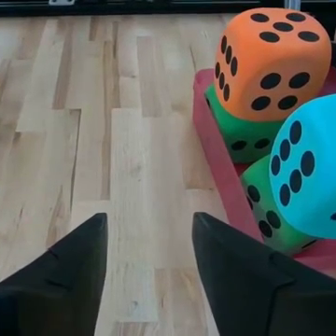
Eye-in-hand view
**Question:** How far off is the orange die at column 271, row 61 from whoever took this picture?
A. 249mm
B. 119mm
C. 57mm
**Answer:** A.

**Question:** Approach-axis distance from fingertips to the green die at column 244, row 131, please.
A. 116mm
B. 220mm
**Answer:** B.

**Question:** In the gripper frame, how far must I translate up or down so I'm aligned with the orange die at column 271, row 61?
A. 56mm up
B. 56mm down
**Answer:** A.

